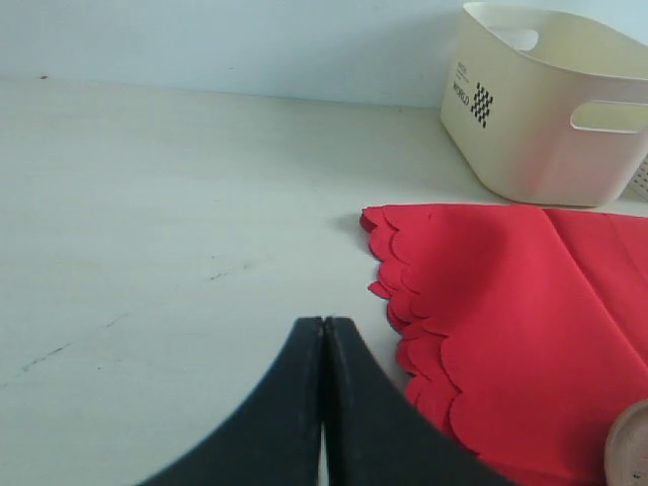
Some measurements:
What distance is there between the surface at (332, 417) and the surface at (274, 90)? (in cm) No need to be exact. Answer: 60 cm
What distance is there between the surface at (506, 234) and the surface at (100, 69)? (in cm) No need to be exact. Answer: 51 cm
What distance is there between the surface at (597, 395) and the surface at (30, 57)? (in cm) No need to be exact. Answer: 67 cm
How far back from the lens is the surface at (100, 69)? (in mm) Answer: 620 mm
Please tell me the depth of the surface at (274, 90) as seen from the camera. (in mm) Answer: 652 mm
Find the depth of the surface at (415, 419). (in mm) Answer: 75 mm
